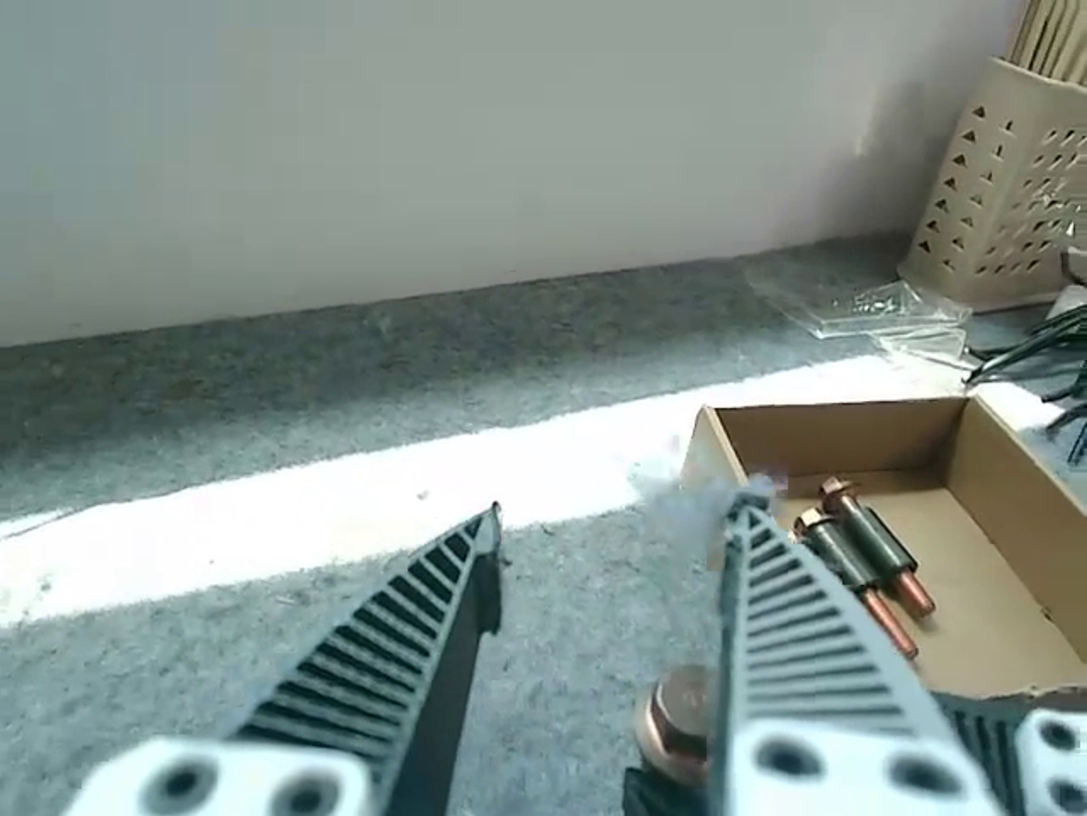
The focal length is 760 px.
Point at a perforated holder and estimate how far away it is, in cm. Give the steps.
Location: (1011, 170)
Edges: (971, 307), (1063, 81)
Apparent size = sqrt((1063 - 971)**2 + (307 - 81)**2) = 244 px
Physical size ~ 15.4 cm
Depth = focal length * physical size / apparent size = 760 * 15.4 / 244 = 48.0 cm
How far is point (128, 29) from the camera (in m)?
0.36
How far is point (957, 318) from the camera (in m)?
0.53
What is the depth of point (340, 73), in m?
0.41
